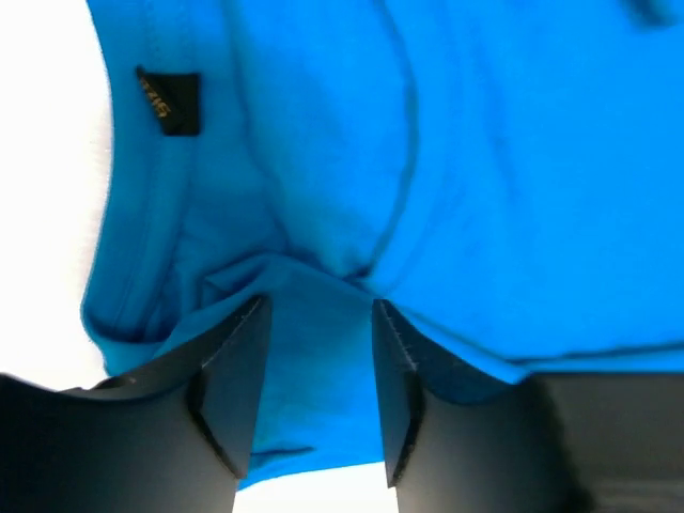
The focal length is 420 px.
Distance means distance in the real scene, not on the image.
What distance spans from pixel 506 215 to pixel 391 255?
0.163 feet

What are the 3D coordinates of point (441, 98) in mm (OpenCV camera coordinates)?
(36, -53, 138)

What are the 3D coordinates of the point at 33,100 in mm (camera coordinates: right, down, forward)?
(-81, -43, 111)

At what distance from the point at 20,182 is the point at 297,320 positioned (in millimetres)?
100

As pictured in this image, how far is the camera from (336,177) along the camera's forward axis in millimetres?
142

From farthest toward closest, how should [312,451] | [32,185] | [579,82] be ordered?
1. [312,451]
2. [579,82]
3. [32,185]

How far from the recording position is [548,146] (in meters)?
0.157

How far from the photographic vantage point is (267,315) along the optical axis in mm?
153

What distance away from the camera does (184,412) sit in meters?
0.073

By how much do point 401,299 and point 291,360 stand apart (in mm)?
53

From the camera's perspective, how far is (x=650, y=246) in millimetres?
197

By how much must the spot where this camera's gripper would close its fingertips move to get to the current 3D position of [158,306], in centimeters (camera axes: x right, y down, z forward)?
(-5.8, 0.0, 0.2)

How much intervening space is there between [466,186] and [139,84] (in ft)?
0.372

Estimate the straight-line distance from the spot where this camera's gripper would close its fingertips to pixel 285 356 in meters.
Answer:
0.037

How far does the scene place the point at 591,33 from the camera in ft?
0.456

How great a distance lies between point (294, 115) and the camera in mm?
129

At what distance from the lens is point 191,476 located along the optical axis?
3.04 inches

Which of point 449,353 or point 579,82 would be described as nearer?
point 449,353

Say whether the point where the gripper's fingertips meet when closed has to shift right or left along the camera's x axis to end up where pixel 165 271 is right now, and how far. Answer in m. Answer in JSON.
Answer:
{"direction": "left", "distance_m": 0.053}

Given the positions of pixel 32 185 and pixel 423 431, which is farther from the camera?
pixel 32 185

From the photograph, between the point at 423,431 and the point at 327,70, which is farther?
the point at 327,70

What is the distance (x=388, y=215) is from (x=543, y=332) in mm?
114

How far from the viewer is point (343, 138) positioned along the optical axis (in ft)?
0.447

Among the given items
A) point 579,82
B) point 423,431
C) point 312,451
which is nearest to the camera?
point 423,431

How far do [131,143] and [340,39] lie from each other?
6.8 centimetres

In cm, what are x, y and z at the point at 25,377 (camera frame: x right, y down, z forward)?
(-11.3, 4.3, 15.2)

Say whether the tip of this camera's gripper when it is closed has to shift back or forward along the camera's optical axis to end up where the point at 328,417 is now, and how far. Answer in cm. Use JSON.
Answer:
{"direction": "forward", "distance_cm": 5.0}
